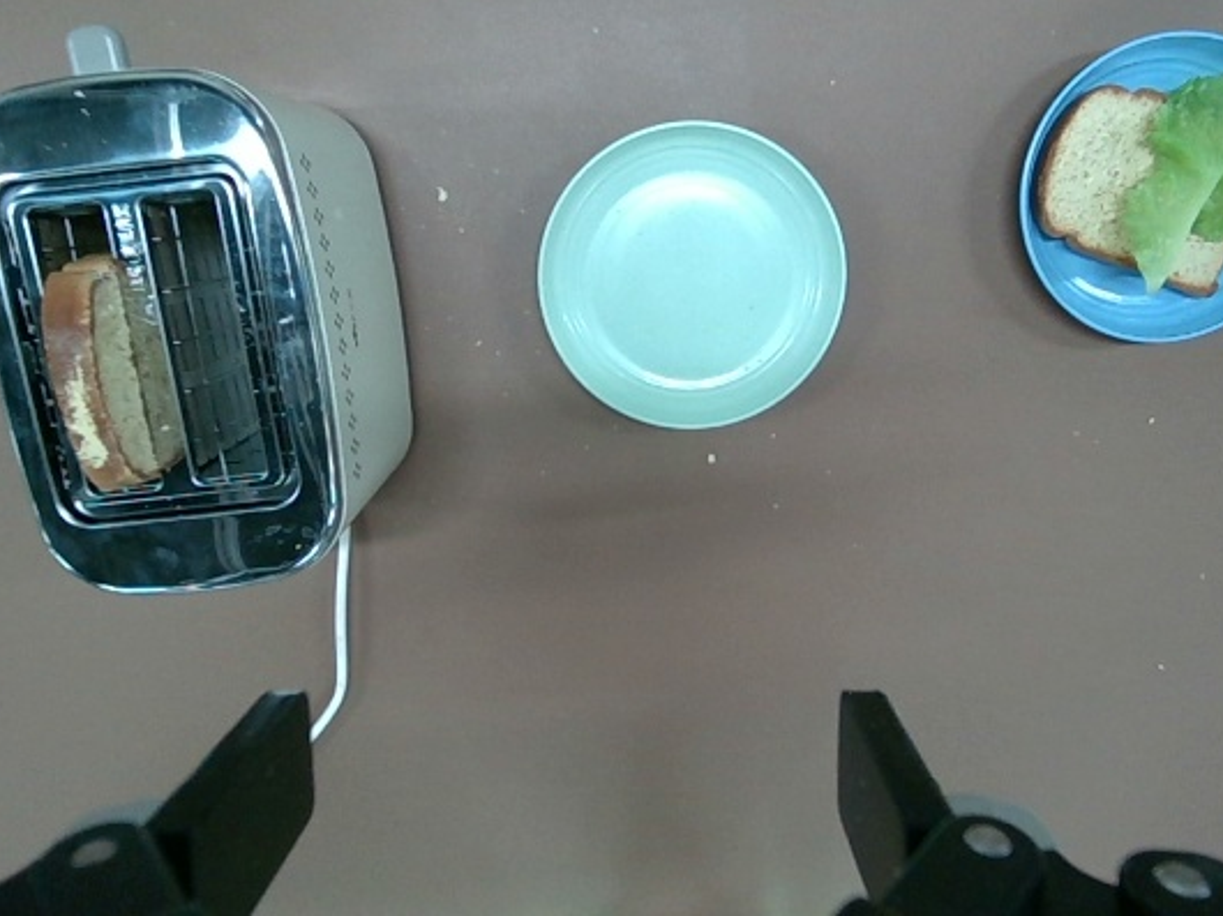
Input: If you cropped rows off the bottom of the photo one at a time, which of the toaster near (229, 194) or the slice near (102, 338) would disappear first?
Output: the slice
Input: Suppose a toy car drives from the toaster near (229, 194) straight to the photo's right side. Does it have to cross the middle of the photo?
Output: yes
